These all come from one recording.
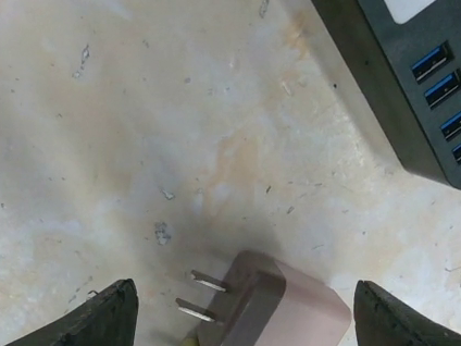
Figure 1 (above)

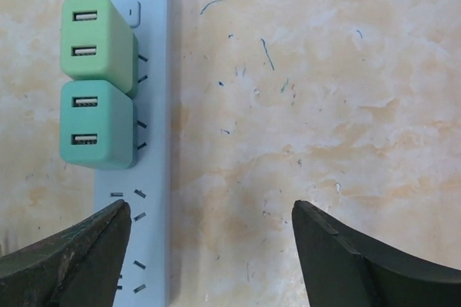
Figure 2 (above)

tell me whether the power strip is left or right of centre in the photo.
left
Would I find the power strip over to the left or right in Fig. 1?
right
